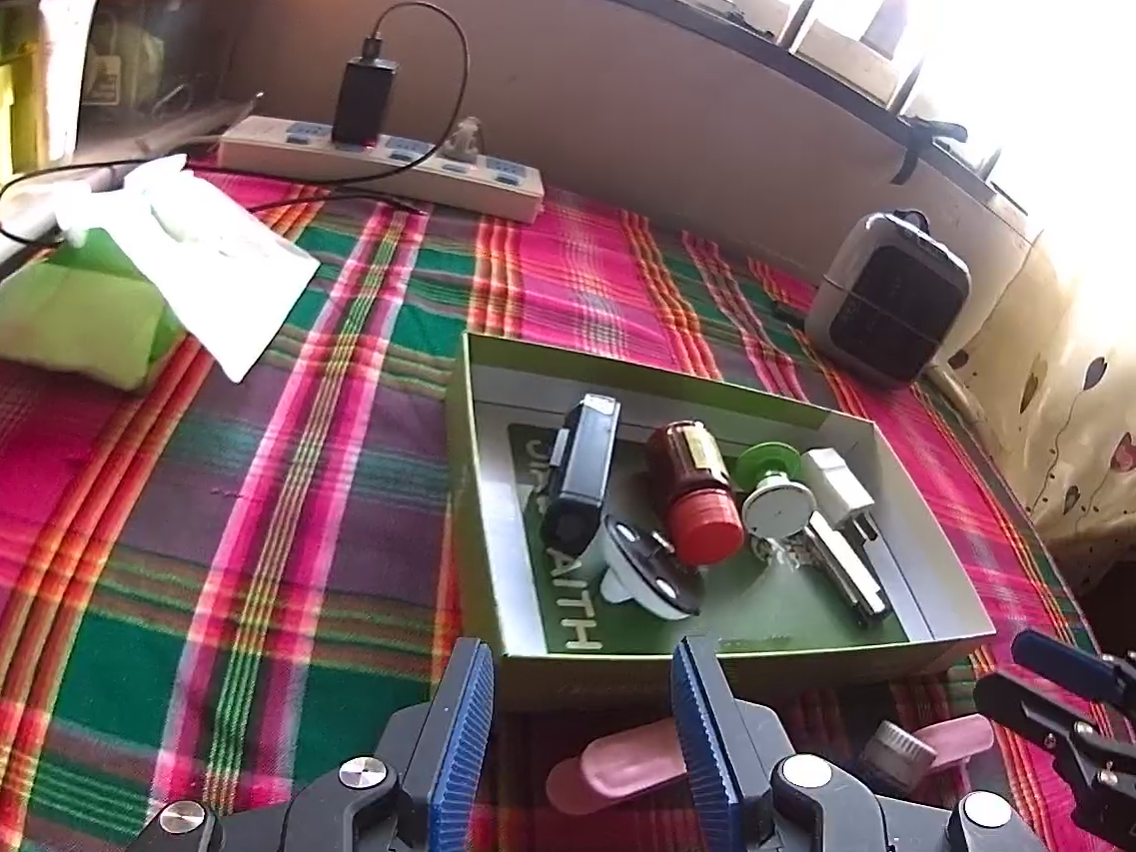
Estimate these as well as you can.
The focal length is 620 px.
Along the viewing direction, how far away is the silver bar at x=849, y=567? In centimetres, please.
27 cm.
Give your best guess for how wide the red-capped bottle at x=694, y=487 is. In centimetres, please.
3 cm.
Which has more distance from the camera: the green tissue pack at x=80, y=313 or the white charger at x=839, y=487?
The white charger.
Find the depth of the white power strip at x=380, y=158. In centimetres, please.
38 cm.
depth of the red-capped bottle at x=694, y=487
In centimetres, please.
24 cm.
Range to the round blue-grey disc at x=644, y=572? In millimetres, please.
200 mm.
